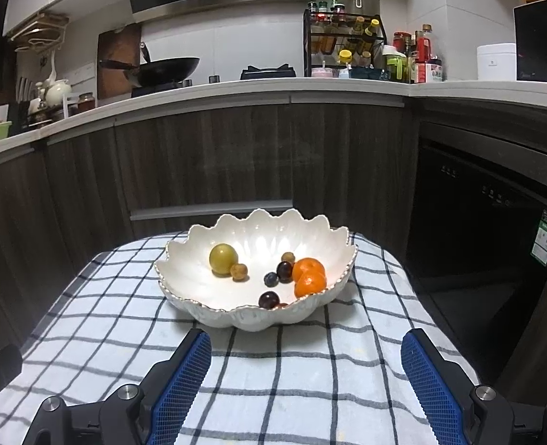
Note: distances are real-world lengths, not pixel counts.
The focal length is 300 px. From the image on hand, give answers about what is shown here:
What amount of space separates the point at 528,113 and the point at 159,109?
3.100 ft

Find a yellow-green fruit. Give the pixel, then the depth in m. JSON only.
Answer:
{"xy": [224, 258], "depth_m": 0.450}

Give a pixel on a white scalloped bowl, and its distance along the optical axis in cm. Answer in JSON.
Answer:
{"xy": [206, 312], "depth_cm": 30.2}

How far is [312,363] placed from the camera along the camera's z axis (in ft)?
0.949

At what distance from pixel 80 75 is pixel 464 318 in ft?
6.524

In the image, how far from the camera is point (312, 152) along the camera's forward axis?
2.927 feet

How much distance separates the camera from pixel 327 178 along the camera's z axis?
92.2 centimetres

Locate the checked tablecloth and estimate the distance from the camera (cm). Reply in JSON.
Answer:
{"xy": [292, 399], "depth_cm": 24.8}

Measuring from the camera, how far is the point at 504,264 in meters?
0.443

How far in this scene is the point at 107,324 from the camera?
1.188 ft

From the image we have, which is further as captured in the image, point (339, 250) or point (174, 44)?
point (174, 44)

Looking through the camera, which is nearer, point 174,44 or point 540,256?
point 540,256

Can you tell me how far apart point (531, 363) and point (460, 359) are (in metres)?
0.269

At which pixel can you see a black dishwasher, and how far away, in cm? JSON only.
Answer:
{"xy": [485, 226], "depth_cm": 51.4}

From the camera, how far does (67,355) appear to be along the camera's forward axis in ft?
0.981

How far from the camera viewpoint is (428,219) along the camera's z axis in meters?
0.799

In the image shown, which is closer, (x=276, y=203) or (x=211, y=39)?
(x=276, y=203)

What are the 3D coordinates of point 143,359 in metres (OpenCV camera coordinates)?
(-0.161, 0.159, 0.307)

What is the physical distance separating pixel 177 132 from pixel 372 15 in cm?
98.9

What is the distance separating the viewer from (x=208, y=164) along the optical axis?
3.001ft

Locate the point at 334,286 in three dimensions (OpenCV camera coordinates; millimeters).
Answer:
(69, 71, 324)
